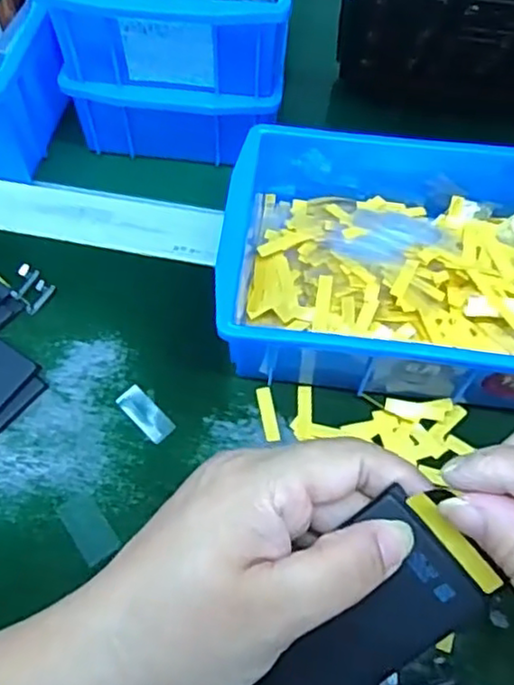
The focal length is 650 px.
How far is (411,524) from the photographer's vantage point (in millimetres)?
216

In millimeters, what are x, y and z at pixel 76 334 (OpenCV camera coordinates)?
(-102, -5, 363)

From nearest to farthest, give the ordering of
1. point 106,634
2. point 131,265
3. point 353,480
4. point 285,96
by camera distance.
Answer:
point 106,634, point 353,480, point 131,265, point 285,96

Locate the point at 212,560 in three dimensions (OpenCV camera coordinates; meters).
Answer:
(-0.013, 0.062, 0.190)

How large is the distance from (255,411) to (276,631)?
15.9 centimetres

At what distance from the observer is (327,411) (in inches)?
13.53

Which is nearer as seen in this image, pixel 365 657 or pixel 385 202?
pixel 365 657

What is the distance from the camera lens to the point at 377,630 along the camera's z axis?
0.729 ft

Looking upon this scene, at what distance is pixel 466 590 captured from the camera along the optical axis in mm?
217

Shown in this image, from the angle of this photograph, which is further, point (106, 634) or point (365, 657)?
point (365, 657)

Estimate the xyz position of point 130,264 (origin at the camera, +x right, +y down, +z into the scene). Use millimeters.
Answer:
(-75, -46, 380)

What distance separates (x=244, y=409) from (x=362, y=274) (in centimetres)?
9.6

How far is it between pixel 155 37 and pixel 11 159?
0.121m

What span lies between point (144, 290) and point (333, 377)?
0.119 meters

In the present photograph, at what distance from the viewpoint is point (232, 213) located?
32.5 centimetres

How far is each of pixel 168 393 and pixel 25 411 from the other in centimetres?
7.4

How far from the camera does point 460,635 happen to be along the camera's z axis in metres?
0.297

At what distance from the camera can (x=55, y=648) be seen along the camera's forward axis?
0.193 metres

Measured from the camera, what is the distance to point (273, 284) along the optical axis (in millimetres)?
356

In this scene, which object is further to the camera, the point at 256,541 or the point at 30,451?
the point at 30,451

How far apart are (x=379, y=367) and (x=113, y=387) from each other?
0.471 feet

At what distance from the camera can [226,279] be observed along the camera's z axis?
0.308 meters

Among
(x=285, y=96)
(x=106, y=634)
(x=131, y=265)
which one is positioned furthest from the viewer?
(x=285, y=96)
